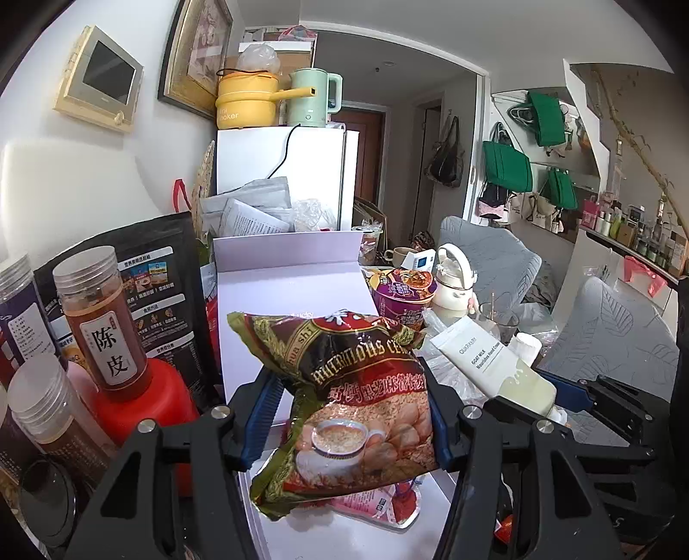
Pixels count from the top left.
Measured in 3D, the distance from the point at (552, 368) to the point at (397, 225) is 310 cm.
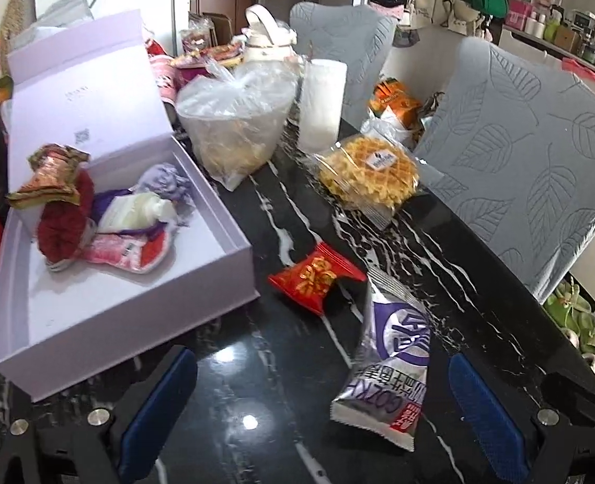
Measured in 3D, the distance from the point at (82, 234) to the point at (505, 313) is 42 cm.
